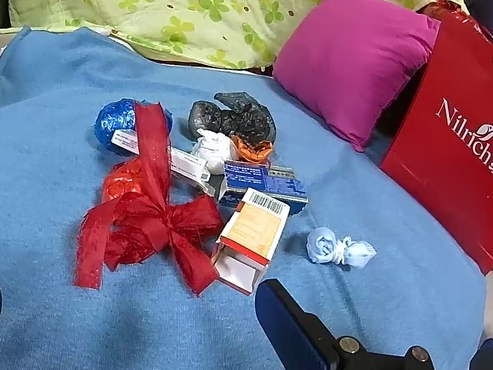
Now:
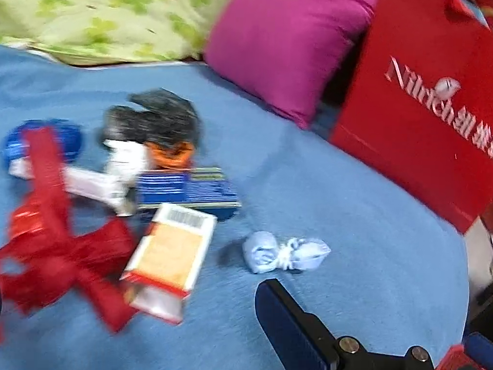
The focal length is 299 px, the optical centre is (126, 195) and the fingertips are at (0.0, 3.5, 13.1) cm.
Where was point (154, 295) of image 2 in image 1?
[231, 265]
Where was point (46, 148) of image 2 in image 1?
[155, 122]
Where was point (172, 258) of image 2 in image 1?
[257, 232]
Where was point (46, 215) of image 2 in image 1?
[148, 181]
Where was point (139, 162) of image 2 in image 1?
[225, 152]
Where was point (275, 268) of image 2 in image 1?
[330, 261]
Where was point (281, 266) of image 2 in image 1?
[335, 260]
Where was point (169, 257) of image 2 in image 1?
[255, 231]
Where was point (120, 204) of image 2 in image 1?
[206, 186]
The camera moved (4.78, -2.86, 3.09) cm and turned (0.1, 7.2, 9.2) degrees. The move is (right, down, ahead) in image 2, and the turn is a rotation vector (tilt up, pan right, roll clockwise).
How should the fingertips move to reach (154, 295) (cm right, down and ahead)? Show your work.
Same point in image 1: (231, 265)
Lens distortion: too large to triangulate
Depth by eye ≈ 21.8 cm
Right of the camera ≈ 2.1 cm
Down from the camera ≈ 7.6 cm
From the fingertips = (right, down, depth) - fingertips = (2.1, 7.6, 21.8) - (0.0, 3.5, 13.1) = (2.1, 4.1, 8.7) cm
Would closing now pinch that exact spot? no
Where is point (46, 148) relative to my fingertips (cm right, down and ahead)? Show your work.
Same point in image 1: (155, 122)
Lens distortion: small
Without the rotation = (155, 122) rotated by (-0.1, -7.2, -9.2) degrees = (106, 122)
Shift in x = 106 - 46 = 60 px
Pixels from centre = 106 - 126 = -20 px
Depth = (focal length × move right - pixels from centre × move ahead) / shift = (299 × 4.78 - (-20) × 3.09) / 60 = (1429.22 - (-61.8)) / 60 = 1491.02 / 60 = 24.9 cm
Right of the camera ≈ -6.8 cm
Down from the camera ≈ -4.0 cm
From the fingertips = (right, down, depth) - fingertips = (-6.8, -4.0, 24.9) - (0.0, 3.5, 13.1) = (-6.8, -7.5, 11.8) cm
Would closing now pinch that exact spot? no
